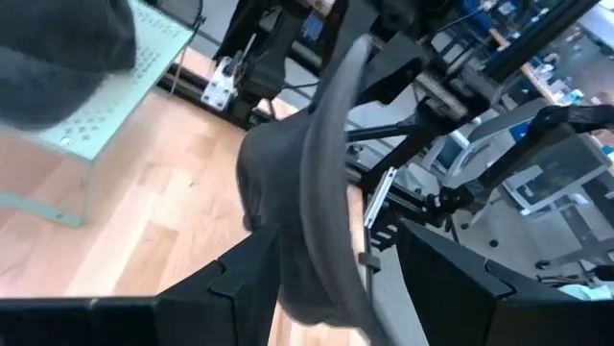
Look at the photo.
Tell me how far it is between point (54, 259) and point (105, 47). In millimetres, please. 261 millimetres.
From where this photo was taken, how far away is point (252, 71) in millimetres? 592 millimetres.
Need depth of point (44, 94) from the camera. In millimetres, please. 292 millimetres.
For this image, determine the depth of point (105, 47). In millimetres, please. 325 millimetres.
Could you estimate how far point (548, 267) is from the camera in millimetres? 3206 millimetres.
